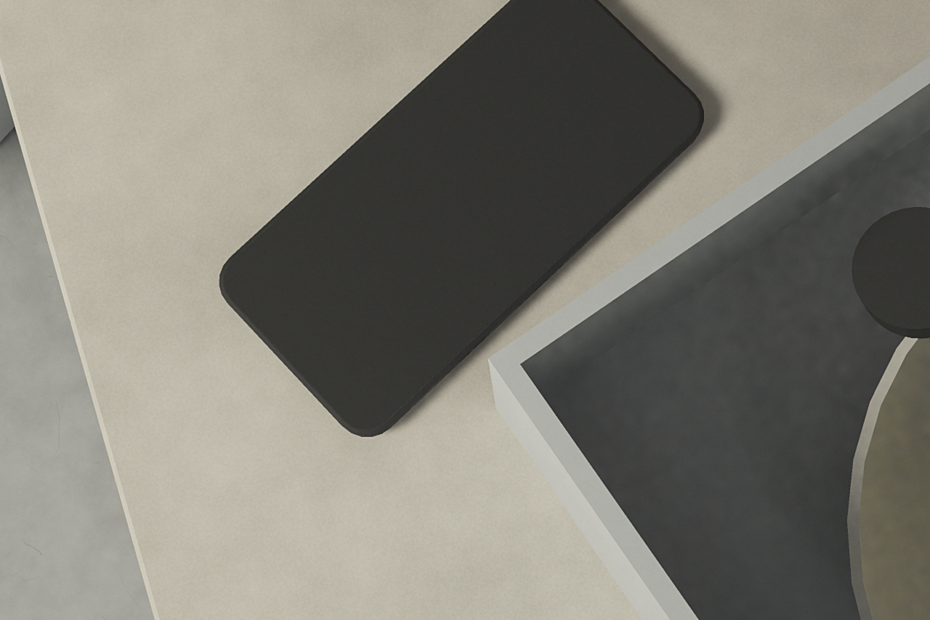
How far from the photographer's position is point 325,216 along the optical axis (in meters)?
0.457

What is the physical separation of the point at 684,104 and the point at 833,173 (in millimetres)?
80

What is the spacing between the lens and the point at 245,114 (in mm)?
472

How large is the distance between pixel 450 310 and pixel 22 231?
1.054 m

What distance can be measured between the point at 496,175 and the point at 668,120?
0.192ft

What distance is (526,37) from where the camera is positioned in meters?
0.465

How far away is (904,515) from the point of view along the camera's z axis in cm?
41.9

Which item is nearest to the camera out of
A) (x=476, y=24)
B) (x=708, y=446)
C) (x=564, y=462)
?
(x=564, y=462)

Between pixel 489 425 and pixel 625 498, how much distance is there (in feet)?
0.161

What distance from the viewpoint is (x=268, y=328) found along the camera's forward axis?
45.2cm

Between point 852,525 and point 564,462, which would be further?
point 852,525

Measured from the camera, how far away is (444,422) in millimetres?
453

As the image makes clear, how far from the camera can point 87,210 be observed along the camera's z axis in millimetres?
469

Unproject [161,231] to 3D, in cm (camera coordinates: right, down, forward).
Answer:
(-10.1, -2.6, 46.7)

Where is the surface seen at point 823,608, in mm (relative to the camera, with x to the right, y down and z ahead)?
(111, 92, 436)

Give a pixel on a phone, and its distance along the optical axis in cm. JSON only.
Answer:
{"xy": [459, 205], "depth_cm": 45.6}

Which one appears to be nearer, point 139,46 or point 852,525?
point 852,525

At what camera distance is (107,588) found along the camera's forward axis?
134.5 centimetres
